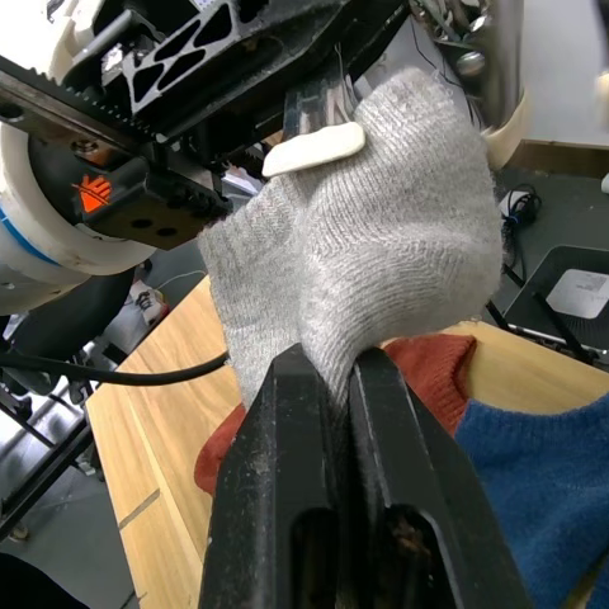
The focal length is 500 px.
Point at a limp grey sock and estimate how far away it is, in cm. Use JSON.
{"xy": [362, 250], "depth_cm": 9.1}
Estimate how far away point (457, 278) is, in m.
0.089
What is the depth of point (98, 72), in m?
0.133
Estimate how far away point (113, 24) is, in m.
0.130
